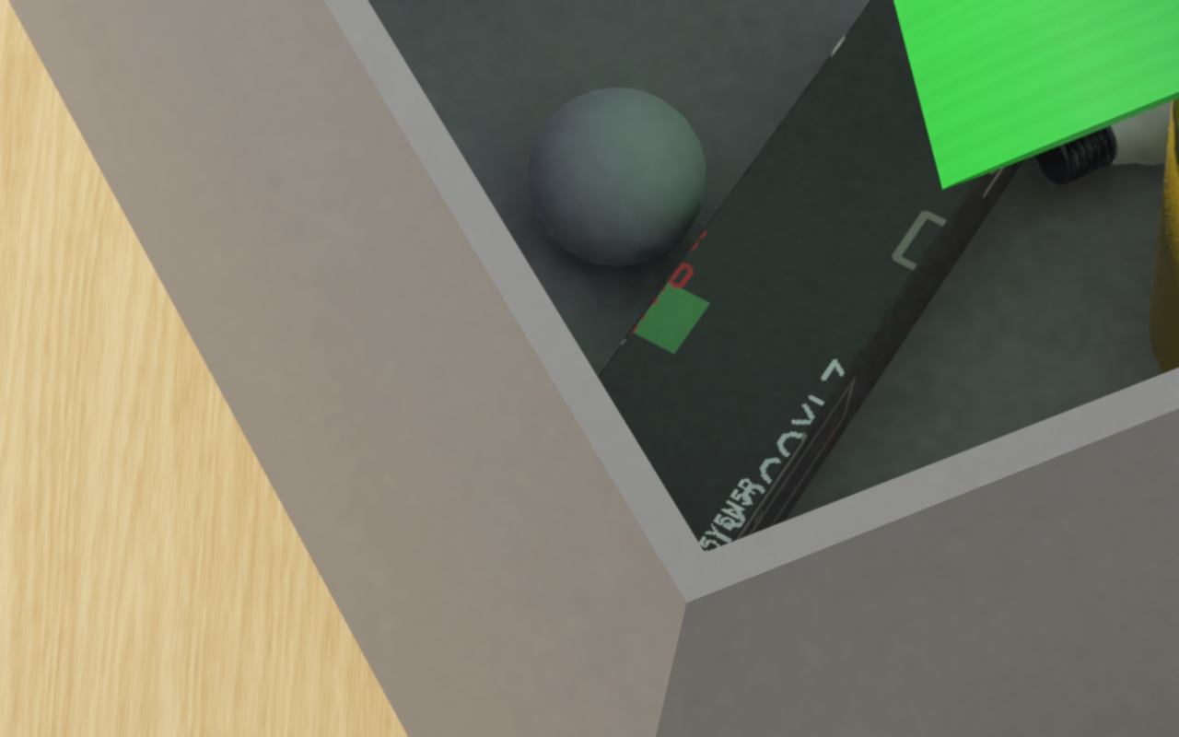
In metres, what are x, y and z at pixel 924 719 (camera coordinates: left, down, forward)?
(-0.061, 0.064, 0.661)

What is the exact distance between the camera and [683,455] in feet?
2.470

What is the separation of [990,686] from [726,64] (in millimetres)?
239

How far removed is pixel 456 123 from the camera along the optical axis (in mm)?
842

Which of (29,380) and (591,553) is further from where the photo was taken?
(29,380)

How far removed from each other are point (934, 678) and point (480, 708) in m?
0.096

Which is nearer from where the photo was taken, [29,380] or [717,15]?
[29,380]

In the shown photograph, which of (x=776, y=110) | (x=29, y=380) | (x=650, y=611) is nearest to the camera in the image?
(x=650, y=611)

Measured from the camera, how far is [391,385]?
67.9 cm

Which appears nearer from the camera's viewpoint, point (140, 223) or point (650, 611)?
point (650, 611)

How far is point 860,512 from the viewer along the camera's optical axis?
0.588 metres

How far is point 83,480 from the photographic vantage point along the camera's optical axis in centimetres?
77.9

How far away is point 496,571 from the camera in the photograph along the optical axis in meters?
0.659

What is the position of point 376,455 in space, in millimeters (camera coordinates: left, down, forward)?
(41, 17, 704)

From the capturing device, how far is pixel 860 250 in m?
0.789

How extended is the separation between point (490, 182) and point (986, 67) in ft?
0.573

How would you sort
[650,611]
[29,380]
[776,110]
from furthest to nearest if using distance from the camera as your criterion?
1. [776,110]
2. [29,380]
3. [650,611]

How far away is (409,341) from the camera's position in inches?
26.01

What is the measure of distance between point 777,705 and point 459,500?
77 mm

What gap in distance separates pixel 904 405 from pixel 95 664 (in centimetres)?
18.8

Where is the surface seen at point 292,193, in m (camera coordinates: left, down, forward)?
(0.057, -0.034, 0.696)

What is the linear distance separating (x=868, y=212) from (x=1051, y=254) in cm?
6.3

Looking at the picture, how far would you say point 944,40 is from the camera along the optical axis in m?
0.698
